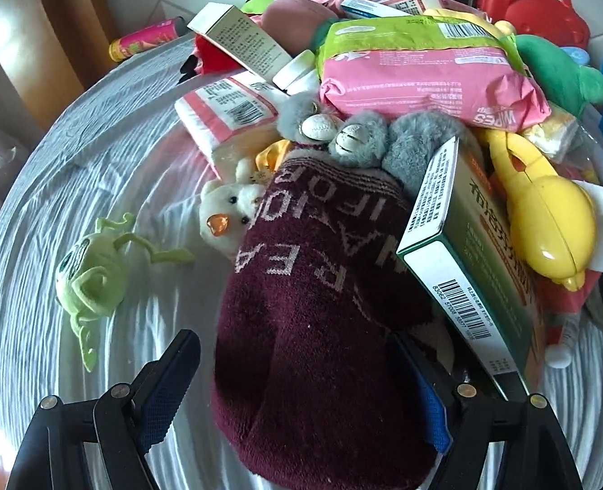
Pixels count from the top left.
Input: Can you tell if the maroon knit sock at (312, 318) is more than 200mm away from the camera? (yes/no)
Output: no
